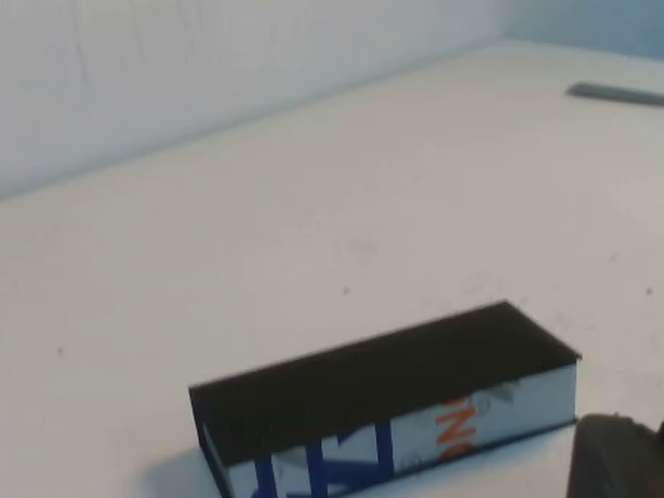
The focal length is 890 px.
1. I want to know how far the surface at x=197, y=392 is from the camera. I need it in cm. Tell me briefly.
The distance from the camera to the surface at x=197, y=392 is 40.6 cm.
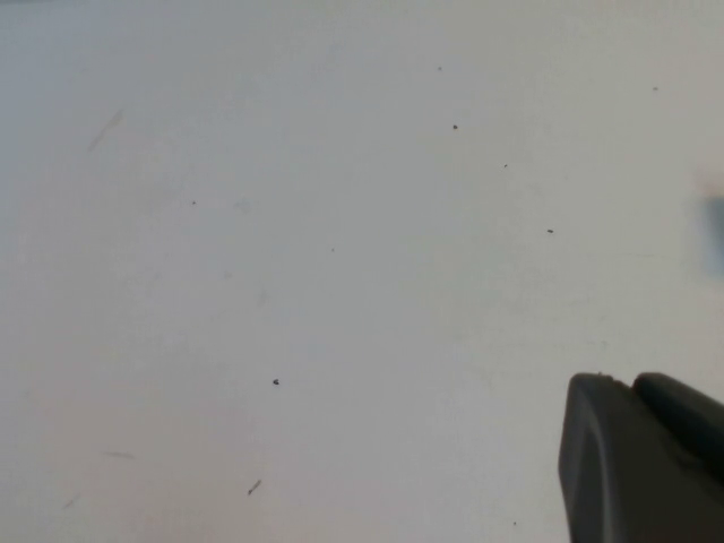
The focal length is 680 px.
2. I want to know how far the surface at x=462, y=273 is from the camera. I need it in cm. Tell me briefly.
The distance from the camera to the surface at x=462, y=273 is 34.2 cm.
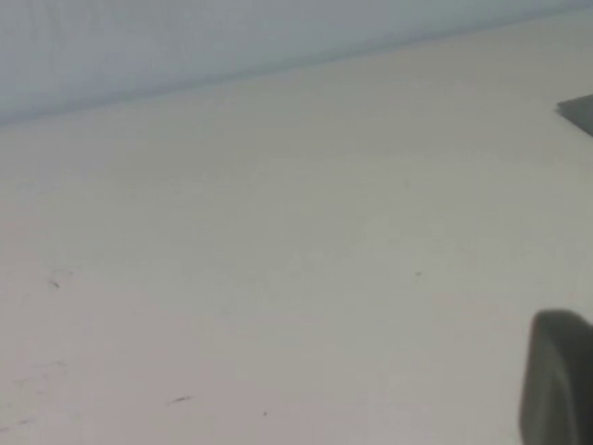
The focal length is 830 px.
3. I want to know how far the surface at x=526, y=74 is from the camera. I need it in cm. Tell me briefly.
The distance from the camera to the surface at x=526, y=74 is 66.9 cm.
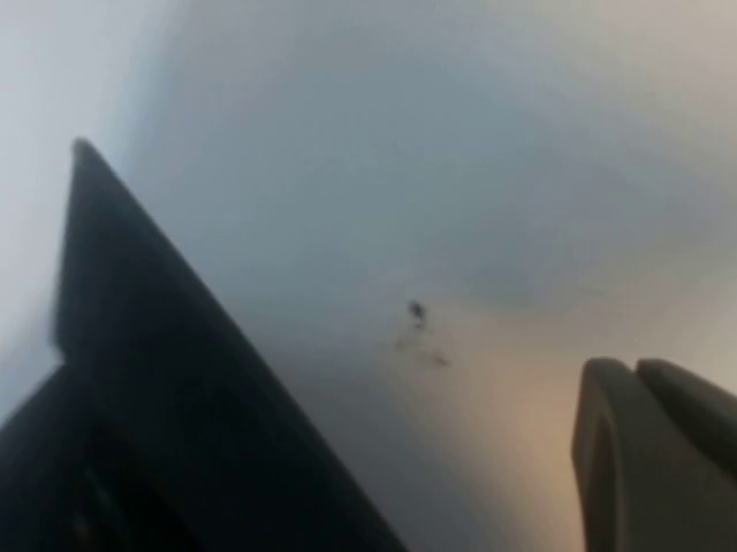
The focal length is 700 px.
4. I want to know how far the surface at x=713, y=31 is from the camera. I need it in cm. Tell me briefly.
The distance from the camera to the surface at x=713, y=31 is 15.3 cm.
